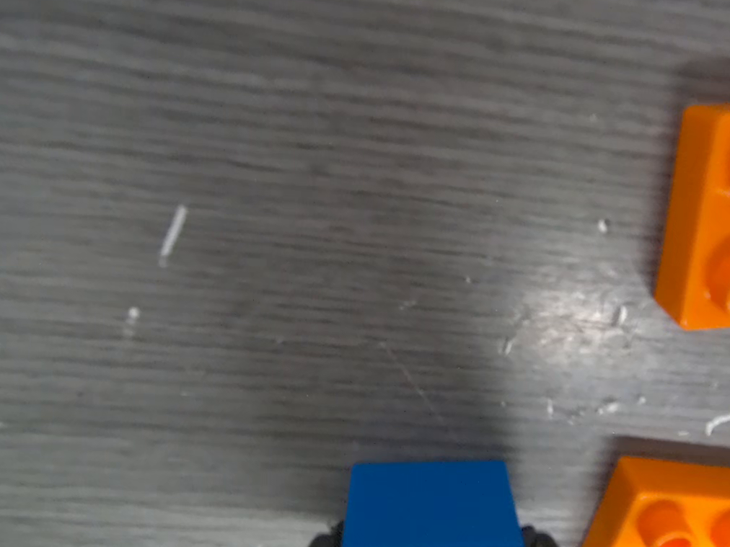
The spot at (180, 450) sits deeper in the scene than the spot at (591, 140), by 0.025 m.
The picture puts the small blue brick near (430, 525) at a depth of 0.079 m.
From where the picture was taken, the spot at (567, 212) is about 0.074 m away.
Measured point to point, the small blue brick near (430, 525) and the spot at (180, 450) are 0.048 m apart.
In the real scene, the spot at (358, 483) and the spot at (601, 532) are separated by 0.053 m, point to point.
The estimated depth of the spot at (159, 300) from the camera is 0.082 m.
